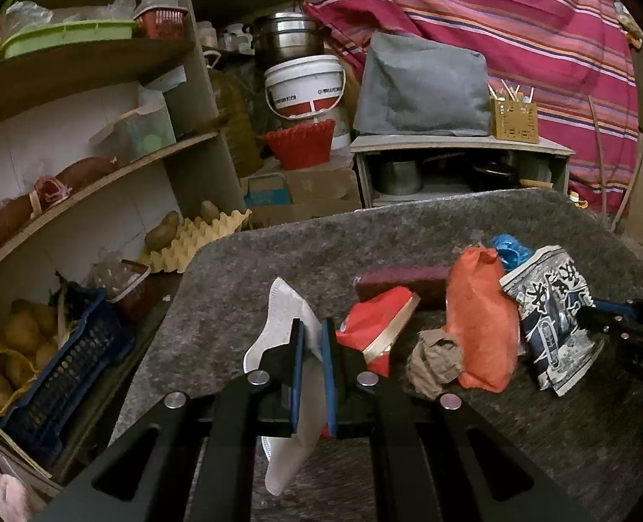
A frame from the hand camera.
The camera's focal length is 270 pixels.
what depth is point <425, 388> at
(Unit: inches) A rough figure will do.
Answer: 7 in
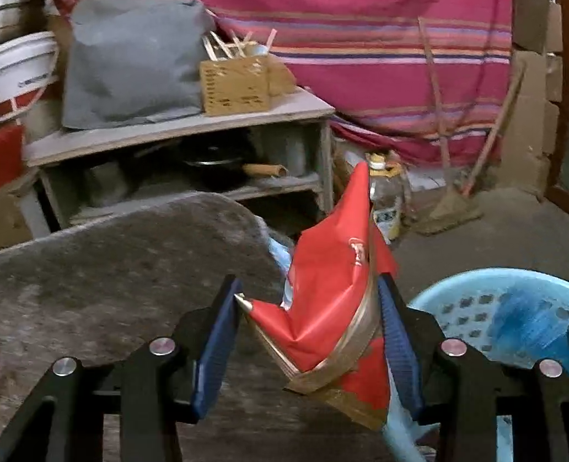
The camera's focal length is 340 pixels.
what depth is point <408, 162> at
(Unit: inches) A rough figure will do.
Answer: 50 in
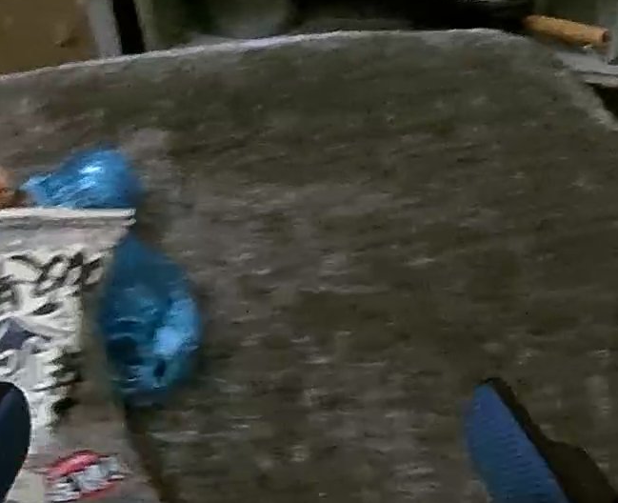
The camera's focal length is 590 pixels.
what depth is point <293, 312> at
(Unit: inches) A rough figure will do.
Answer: 9 in
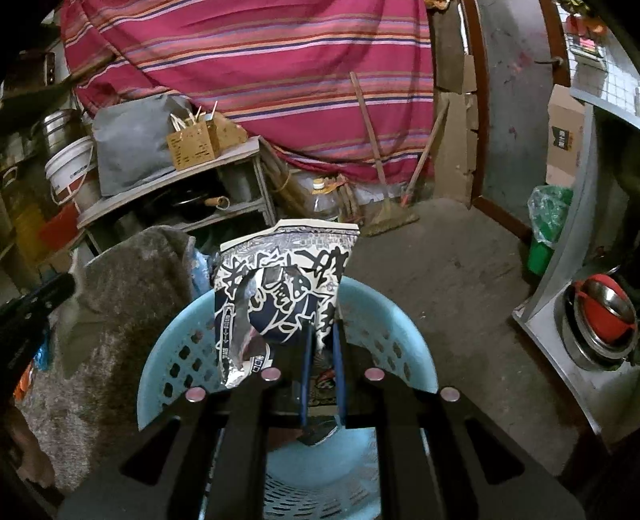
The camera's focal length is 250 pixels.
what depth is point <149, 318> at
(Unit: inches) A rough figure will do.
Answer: 10 in
